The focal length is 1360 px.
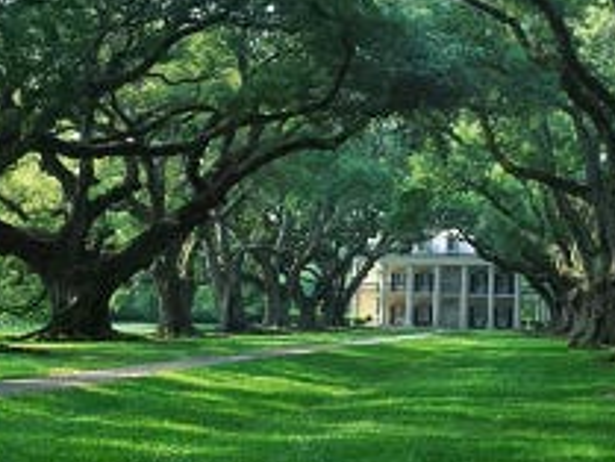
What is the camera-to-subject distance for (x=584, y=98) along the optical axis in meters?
26.4

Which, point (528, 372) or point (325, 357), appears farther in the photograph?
point (325, 357)

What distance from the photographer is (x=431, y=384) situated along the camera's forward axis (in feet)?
68.5

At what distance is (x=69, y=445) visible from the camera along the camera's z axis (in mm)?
11713

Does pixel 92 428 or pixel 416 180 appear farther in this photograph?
pixel 416 180

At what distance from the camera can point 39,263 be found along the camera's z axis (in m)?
39.4

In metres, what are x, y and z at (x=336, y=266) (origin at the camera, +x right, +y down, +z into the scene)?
(1.64, 1.85, 72.24)

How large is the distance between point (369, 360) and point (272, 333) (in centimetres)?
2434

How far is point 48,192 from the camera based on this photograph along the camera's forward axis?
1968 inches

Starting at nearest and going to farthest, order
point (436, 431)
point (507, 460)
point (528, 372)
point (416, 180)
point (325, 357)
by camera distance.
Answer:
point (507, 460) < point (436, 431) < point (528, 372) < point (325, 357) < point (416, 180)

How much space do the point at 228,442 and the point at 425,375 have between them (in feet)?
40.7

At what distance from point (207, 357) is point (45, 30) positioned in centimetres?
720

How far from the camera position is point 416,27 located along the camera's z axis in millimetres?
30378

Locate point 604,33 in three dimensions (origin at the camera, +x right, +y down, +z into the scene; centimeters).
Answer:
(717, -479, 3227)

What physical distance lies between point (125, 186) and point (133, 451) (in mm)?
29737

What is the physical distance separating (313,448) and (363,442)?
0.53 meters

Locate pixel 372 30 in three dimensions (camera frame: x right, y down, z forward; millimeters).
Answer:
(1383, -4201, 28710)

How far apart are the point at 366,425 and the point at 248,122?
21941 millimetres

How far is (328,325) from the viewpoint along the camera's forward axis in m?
72.5

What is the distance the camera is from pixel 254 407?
1641 centimetres

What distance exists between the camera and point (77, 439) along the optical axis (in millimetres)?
12157

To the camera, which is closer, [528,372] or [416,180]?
[528,372]

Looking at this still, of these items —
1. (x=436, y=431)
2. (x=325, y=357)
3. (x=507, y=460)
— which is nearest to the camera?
(x=507, y=460)
